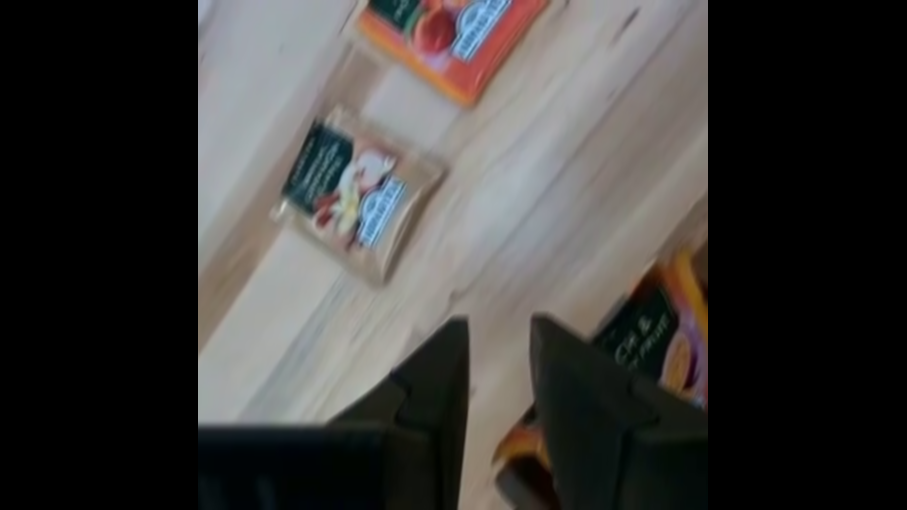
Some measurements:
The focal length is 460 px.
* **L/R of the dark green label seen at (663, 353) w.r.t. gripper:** Right
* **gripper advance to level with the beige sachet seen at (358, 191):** 12.0 cm
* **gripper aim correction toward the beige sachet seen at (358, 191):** Left: 5.9 cm and up: 1.1 cm
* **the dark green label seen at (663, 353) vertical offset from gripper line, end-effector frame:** Down: 0.8 cm
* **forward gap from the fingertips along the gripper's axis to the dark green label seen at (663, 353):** 0.7 cm
